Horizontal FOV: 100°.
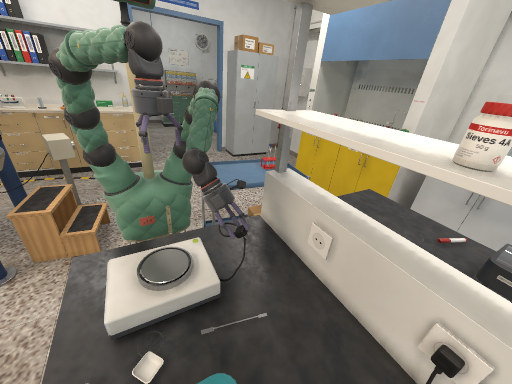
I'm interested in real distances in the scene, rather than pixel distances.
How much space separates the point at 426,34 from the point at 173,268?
8.220 feet

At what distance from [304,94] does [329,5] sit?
12.085 feet

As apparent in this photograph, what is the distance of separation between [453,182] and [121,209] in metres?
1.10

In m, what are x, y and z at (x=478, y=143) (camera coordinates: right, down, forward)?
(0.317, -0.069, 0.308)

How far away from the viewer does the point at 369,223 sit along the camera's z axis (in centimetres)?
60.5

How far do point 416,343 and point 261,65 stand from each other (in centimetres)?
412.8

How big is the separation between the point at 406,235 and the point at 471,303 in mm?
614

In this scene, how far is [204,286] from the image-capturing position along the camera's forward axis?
1.817 feet

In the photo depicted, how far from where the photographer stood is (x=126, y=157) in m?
3.26

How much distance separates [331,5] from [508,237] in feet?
6.96

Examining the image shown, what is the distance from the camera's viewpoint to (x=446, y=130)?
2.24 meters

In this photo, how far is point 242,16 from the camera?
3652 mm

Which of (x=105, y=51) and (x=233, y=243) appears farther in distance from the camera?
(x=233, y=243)

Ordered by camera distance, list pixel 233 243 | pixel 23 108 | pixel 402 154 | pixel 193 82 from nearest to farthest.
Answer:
pixel 402 154
pixel 233 243
pixel 23 108
pixel 193 82

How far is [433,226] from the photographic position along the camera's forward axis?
40.71 inches

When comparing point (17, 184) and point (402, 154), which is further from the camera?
point (17, 184)

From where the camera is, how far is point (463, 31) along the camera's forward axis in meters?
1.66

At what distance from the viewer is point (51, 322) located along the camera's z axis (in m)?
1.31

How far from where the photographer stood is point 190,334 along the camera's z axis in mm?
514

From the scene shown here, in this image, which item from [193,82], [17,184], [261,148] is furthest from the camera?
[193,82]

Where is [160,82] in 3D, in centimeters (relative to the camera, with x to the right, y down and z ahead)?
(-23.2, -26.6, 52.5)

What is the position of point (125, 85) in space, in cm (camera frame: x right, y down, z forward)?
(-200.0, -163.2, 331.5)

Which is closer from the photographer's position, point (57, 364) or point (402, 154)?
point (402, 154)
